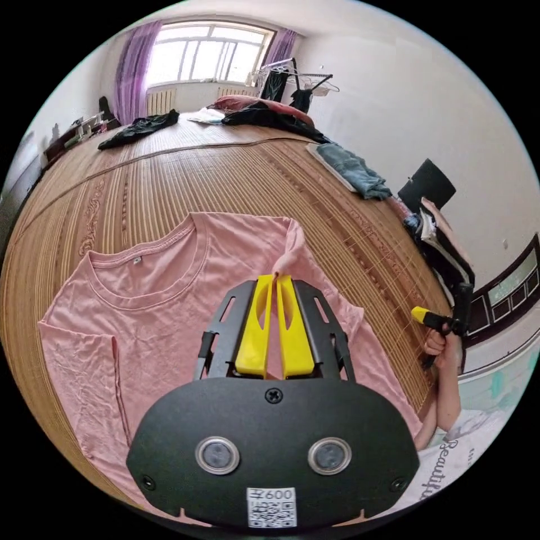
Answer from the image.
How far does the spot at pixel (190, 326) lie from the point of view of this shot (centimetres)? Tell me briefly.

About 33.2 cm.

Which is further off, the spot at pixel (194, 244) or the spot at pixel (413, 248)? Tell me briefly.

The spot at pixel (413, 248) lies farther out.

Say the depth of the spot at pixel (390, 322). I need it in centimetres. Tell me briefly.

50.7 cm.

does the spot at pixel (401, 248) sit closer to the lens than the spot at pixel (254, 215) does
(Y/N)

N

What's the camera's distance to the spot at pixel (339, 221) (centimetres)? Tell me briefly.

Its depth is about 64.9 cm.

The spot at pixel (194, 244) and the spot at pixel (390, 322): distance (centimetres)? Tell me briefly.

They're about 74.5 cm apart.

